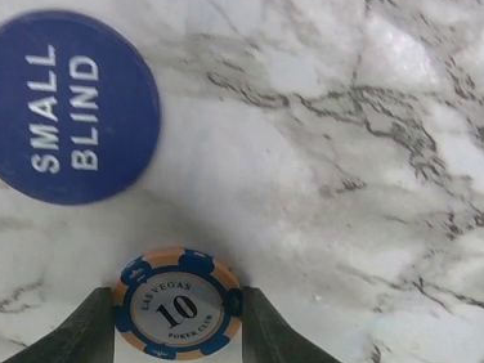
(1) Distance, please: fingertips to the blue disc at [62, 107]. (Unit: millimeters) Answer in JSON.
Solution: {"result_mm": 63}
